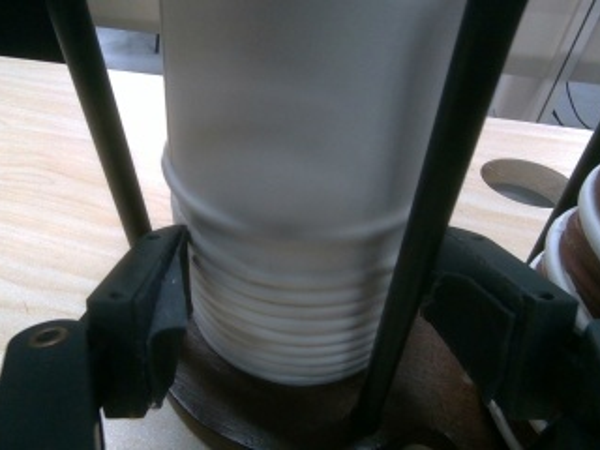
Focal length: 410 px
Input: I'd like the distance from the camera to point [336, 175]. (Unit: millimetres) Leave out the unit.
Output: 68
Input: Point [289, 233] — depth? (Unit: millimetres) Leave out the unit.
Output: 74
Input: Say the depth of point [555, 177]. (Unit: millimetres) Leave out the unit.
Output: 243
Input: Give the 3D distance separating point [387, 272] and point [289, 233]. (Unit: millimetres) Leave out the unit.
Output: 24
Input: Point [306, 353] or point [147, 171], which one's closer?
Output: point [306, 353]
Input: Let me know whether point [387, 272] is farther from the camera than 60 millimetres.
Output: yes
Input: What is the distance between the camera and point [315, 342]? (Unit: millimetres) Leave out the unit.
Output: 92
